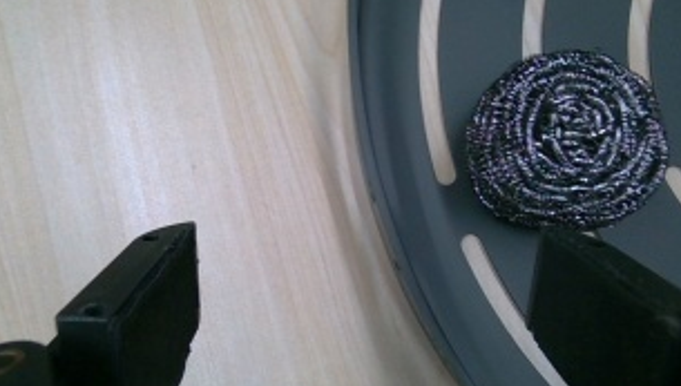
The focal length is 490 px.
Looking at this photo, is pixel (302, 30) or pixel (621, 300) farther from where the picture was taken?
Pixel (302, 30).
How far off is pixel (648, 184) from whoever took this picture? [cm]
15.3 cm.
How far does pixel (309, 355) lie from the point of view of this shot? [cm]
18.4 cm.
